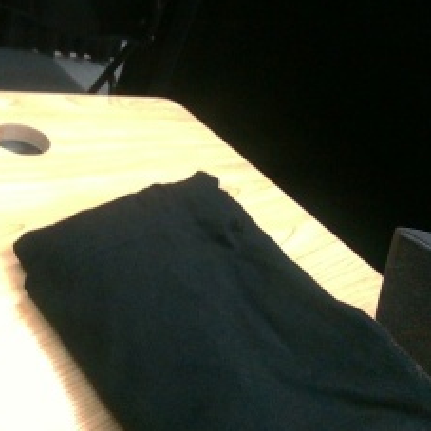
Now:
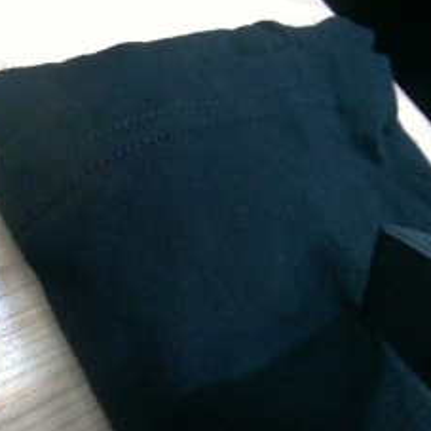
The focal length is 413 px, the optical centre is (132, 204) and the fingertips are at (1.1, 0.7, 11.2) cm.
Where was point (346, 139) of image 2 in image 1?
[207, 237]
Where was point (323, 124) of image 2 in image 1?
[186, 233]
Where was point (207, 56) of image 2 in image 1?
[122, 209]
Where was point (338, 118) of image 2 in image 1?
[199, 228]
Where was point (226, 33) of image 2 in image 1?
[132, 195]
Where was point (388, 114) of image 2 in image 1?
[231, 221]
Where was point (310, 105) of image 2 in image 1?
[176, 225]
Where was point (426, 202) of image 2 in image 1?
[253, 264]
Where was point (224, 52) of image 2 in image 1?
[131, 206]
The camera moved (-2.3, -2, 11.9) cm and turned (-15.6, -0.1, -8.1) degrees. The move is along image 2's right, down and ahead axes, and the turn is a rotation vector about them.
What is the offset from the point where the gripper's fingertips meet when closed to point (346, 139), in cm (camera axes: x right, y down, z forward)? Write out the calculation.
Match in image 1: (207, 237)
Lens distortion: small
Corrected for the turn = (207, 237) rotated by (15.6, 0.1, 8.1) degrees = (211, 134)
Parallax in x = 211 - 346 = -135 px
Pixels from centre = 211 - 132 = 79 px
Depth = (focal length * move right - pixels from centre * move ahead) / parallax = (413 * (-2.3) - 79 * 11.9) / (-135) = (-949.9 - 940.1) / (-135) = -1890 / (-135) = 14.0 cm
Right of the camera = (x - centre x) * depth / focal length = (346 - 132) * 14.0 / 413 = 7.3 cm
Down from the camera = (y - centre y) * depth / focal length = (139 - 204) * 14.0 / 413 = -2.2 cm
From the fingertips = (right, down, depth) - fingertips = (7.3, -2.2, 14.0) - (1.1, 0.7, 11.2) = (6.2, -2.9, 2.8) cm
Between the fingers? no
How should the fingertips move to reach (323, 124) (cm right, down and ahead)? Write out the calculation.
Match in image 1: (186, 233)
Lens distortion: small
Corrected for the turn = (186, 233) rotated by (15.6, 0.1, 8.1) degrees = (191, 127)
Parallax in x = 191 - 323 = -132 px
Pixels from centre = 191 - 132 = 59 px
Depth = (focal length * move right - pixels from centre * move ahead) / parallax = (413 * (-2.3) - 59 * 11.9) / (-132) = (-949.9 - 702.1) / (-132) = -1652 / (-132) = 12.5 cm
Right of the camera = (x - centre x) * depth / focal length = (323 - 132) * 12.5 / 413 = 5.8 cm
Down from the camera = (y - centre y) * depth / focal length = (124 - 204) * 12.5 / 413 = -2.4 cm
From the fingertips = (right, down, depth) - fingertips = (5.8, -2.4, 12.5) - (1.1, 0.7, 11.2) = (4.7, -3.1, 1.3) cm
Between the fingers? no
